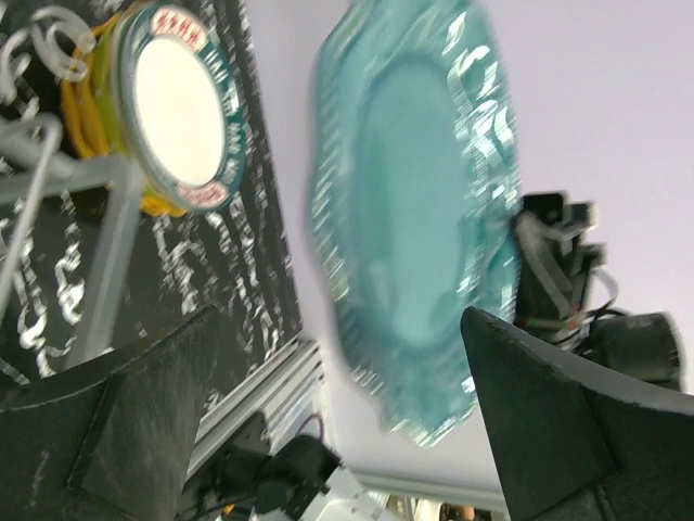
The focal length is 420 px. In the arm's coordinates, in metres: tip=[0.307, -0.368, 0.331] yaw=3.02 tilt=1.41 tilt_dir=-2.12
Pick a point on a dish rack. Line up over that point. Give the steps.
Dish rack: pixel (29, 140)
Going straight down, the gripper lands: left of the image
Offset right in the image ≈ -0.051 m, after correcting for the viewing angle (in raw pixels, the point is right of the landing spot)
Offset up in the image ≈ 0.065 m
Image right, in the arm's axes = (cos(yaw), sin(yaw)) = (cos(3.02), sin(3.02)) = (-0.993, 0.121)
Image up, in the arm's axes = (-sin(yaw), cos(yaw)) = (-0.121, -0.993)
Move = offset right × image right + offset up × image up = -0.051 × (-0.993, 0.121) + 0.065 × (-0.121, -0.993) = (0.043, -0.071) m
Target = tip + move = (0.307, -0.368) + (0.043, -0.071) = (0.350, -0.439) m
Distance to move = √(0.043² + (-0.071)²) = 0.083 m
Lined up before moving (within 0.02 m)? 0.083 ≥ 0.02, so no
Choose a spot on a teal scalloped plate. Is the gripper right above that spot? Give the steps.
Teal scalloped plate: pixel (415, 201)
Going straight down, the gripper lands: left of the image
Offset right in the image ≈ 0.041 m
Offset up in the image ≈ 0.058 m
Image right, in the arm's axes = (cos(yaw), sin(yaw)) = (cos(3.02), sin(3.02)) = (-0.993, 0.121)
Image up, in the arm's axes = (-sin(yaw), cos(yaw)) = (-0.121, -0.993)
Move = offset right × image right + offset up × image up = 0.041 × (-0.993, 0.121) + 0.058 × (-0.121, -0.993) = (-0.048, -0.053) m
Target = tip + move = (0.307, -0.368) + (-0.048, -0.053) = (0.259, -0.421) m
Distance to move = √((-0.048)² + (-0.053)²) = 0.072 m
Lined up (within 0.02 m)? 0.072 ≥ 0.02, so no
